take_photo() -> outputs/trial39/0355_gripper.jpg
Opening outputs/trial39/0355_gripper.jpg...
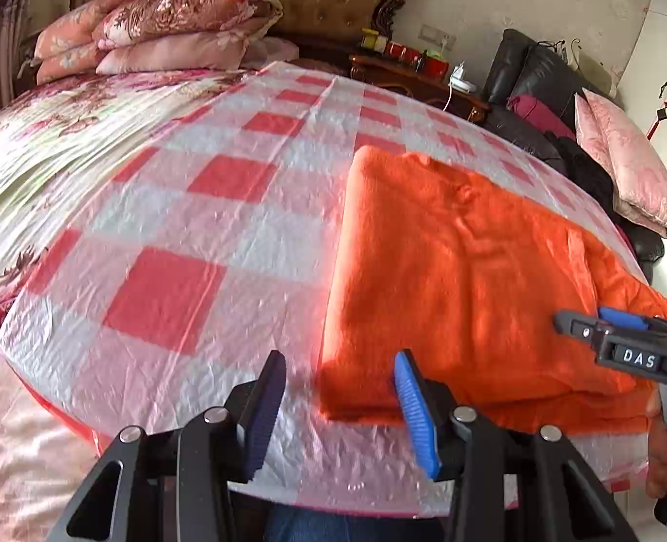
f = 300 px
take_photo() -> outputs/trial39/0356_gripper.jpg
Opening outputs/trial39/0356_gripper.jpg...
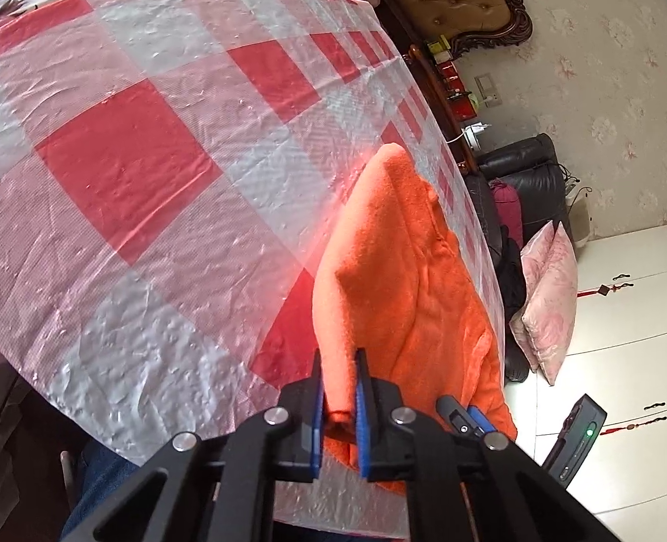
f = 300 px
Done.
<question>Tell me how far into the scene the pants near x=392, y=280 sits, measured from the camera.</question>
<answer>approximately 177 mm</answer>
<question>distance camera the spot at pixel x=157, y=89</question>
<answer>approximately 91 mm</answer>
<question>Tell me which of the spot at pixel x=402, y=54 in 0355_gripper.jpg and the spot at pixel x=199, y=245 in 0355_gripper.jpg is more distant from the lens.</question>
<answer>the spot at pixel x=402, y=54 in 0355_gripper.jpg</answer>
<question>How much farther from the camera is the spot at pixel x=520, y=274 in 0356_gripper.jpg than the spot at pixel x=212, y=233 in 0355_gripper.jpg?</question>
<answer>791 mm</answer>
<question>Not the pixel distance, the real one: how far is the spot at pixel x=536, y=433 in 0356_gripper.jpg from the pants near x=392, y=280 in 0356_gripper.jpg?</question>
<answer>approximately 1385 mm</answer>
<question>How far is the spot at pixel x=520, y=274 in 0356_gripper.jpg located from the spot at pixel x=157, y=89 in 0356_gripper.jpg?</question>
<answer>approximately 1167 mm</answer>
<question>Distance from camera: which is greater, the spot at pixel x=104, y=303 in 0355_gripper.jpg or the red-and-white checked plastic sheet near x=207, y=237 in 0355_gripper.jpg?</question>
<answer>the red-and-white checked plastic sheet near x=207, y=237 in 0355_gripper.jpg</answer>
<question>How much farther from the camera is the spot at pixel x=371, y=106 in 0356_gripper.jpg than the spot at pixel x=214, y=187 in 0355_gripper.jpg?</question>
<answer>53 mm</answer>
